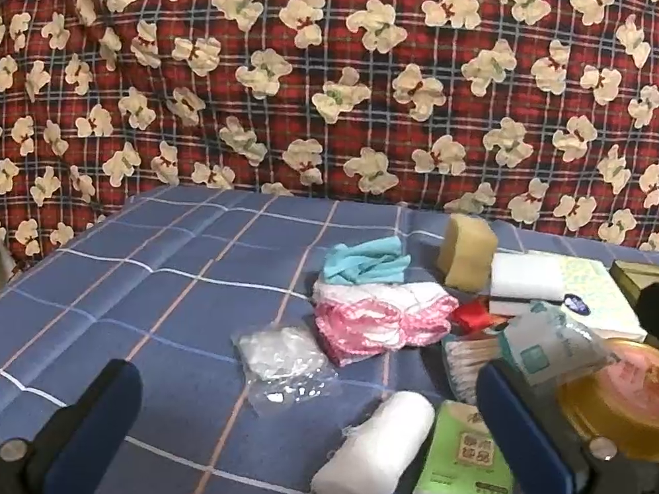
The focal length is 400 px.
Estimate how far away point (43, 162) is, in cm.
64.7
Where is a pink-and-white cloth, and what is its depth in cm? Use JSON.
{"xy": [382, 322], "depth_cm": 26.2}
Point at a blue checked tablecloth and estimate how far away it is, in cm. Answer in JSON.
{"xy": [108, 325], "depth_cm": 29.1}
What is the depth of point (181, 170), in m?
0.631
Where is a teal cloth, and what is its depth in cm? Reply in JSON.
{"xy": [365, 259], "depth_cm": 32.8}
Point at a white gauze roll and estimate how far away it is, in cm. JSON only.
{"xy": [375, 454], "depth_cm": 17.9}
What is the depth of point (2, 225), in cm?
67.0
